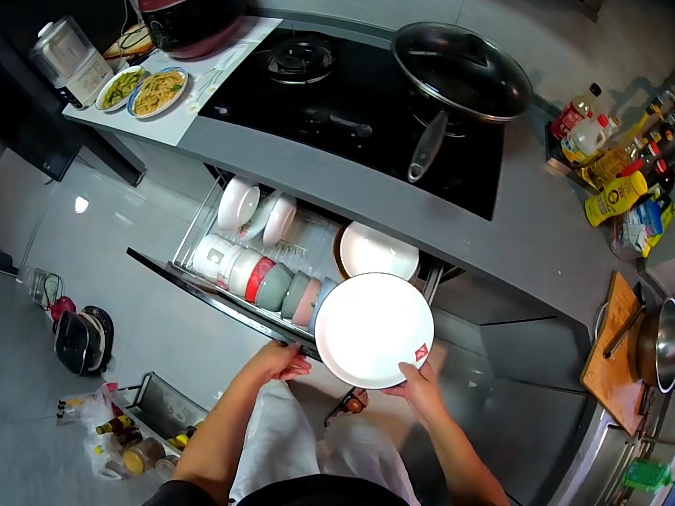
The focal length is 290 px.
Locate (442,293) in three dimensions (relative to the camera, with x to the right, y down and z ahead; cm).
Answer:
(47.6, 18.2, 125.7)

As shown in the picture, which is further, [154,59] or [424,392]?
[154,59]

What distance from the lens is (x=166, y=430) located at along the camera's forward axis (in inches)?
41.08

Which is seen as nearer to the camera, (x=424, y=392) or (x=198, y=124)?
(x=424, y=392)

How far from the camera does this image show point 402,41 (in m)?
0.49

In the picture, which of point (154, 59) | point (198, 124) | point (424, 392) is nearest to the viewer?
point (424, 392)

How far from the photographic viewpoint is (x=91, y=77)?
60.1 cm

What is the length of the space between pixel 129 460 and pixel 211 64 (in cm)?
135.4

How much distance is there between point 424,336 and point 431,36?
63.6cm

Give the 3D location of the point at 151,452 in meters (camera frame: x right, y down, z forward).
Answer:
(-0.678, 0.757, 0.730)

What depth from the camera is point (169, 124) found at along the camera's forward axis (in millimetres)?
629

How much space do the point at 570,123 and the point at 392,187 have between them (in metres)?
0.56

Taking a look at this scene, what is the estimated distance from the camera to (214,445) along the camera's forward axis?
0.30m

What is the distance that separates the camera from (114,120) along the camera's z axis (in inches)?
26.02

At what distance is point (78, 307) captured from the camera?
1200 mm

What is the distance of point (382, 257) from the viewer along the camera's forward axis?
2.563ft

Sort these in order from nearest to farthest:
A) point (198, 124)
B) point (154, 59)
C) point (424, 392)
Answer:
point (424, 392) < point (198, 124) < point (154, 59)

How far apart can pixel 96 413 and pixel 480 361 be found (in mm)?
1633

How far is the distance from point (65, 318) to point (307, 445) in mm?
1508

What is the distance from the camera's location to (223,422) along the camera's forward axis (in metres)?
0.33

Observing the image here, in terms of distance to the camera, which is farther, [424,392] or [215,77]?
[215,77]

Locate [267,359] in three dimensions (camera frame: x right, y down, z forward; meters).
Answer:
(-0.118, 0.182, 0.465)

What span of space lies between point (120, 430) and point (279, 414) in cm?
72.1
